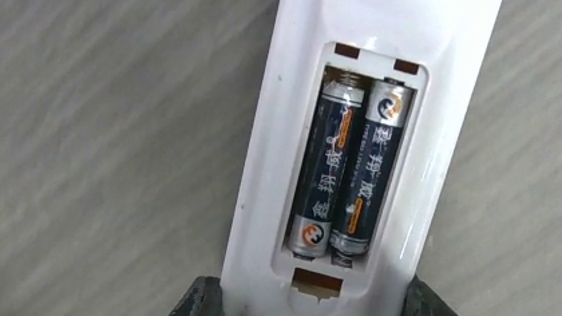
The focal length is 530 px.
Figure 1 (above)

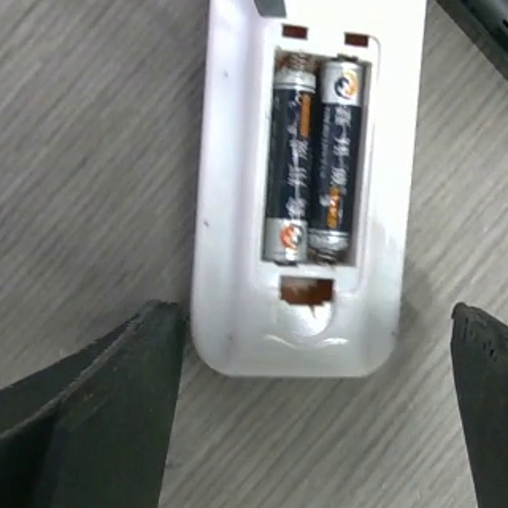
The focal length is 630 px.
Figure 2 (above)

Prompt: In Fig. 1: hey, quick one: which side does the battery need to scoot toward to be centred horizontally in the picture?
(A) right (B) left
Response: B

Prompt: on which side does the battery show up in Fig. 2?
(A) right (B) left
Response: A

